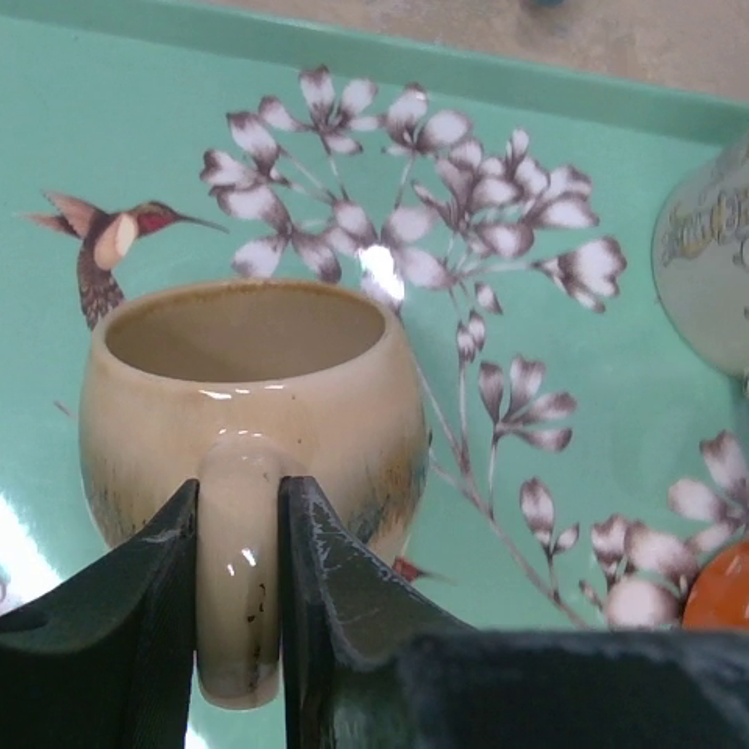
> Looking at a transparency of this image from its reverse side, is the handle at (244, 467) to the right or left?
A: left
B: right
B
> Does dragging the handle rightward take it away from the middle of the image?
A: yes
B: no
B
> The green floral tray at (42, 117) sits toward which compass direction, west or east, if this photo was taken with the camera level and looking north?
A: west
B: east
A
